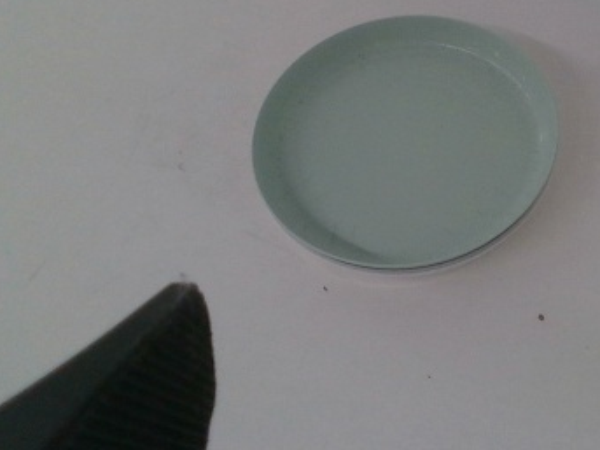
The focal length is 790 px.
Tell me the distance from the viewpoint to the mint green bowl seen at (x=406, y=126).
approx. 503 mm
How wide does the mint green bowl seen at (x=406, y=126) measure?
approx. 185 mm
